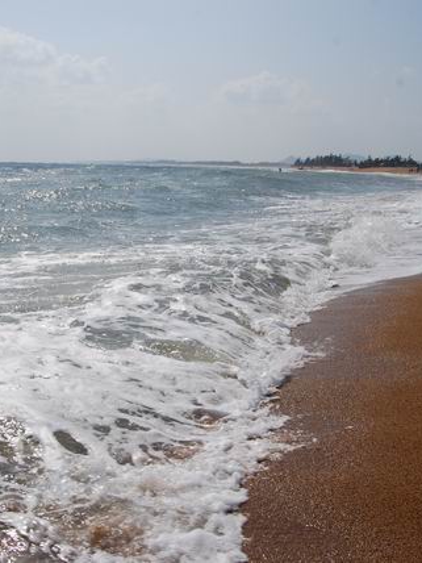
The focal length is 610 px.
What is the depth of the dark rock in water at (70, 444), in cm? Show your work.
Edge pixels: (54, 431), (84, 455)
Real span ~ 21.9 cm
Span in the image = sqrt((84 - 54)**2 + (455 - 431)**2) = 38 px
Depth = focal length * real span / span in the image = 610 * 21.9 / 38 = 351.6 cm
